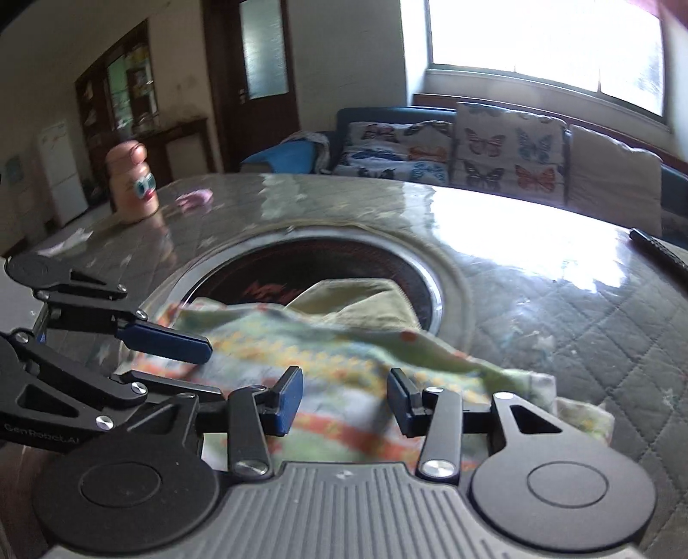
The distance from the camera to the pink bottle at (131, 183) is 0.454 metres.
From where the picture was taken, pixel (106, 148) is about 3.216 metres away.
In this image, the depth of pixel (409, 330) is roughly 0.196 metres.
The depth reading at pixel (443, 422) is 0.078 metres.
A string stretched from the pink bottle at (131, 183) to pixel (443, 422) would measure 0.604 metres.
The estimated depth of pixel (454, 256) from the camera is 0.315 metres.
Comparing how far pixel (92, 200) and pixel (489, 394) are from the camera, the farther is pixel (92, 200).
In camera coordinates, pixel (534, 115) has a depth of 1.212 metres.
